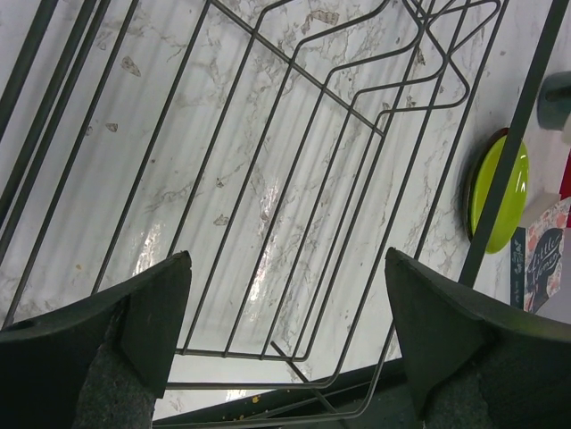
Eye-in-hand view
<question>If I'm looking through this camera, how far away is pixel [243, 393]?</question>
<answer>Depth: 275 mm.</answer>
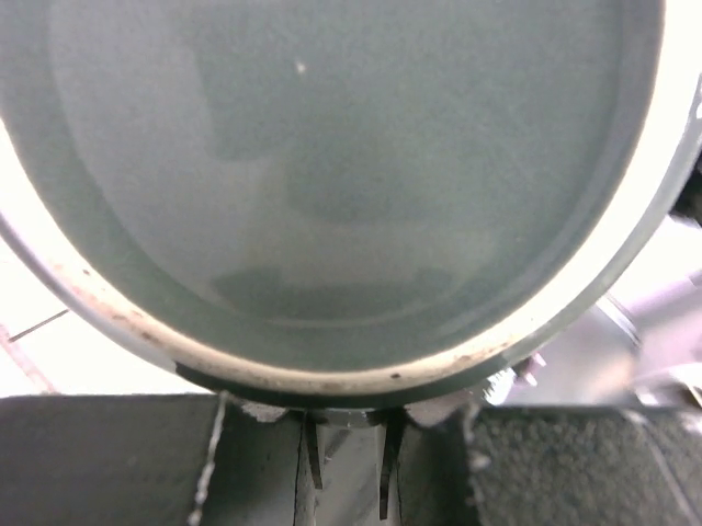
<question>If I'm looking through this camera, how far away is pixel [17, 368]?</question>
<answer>Depth: 341 mm.</answer>
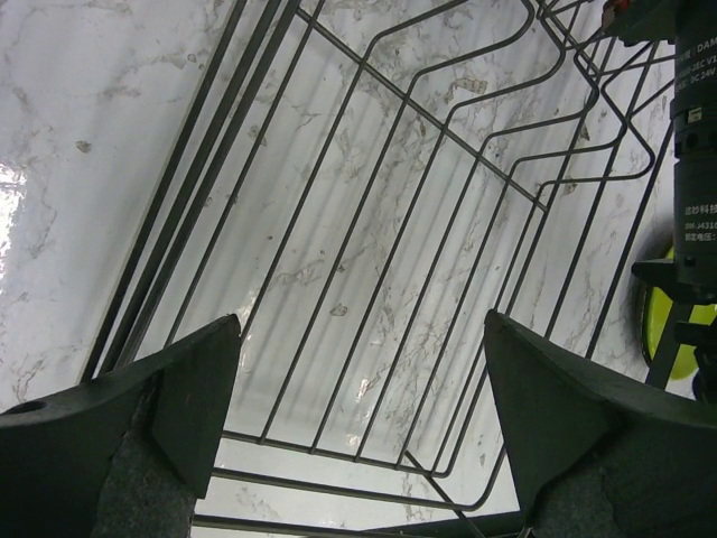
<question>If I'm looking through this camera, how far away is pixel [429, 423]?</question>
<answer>Depth: 302 mm.</answer>
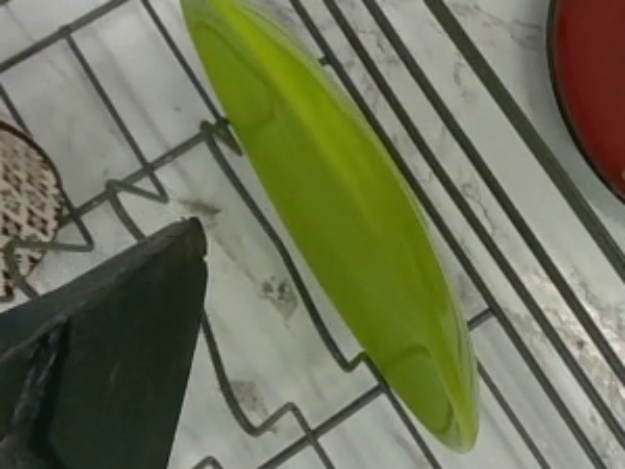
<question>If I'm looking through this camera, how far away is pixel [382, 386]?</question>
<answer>Depth: 304 mm.</answer>
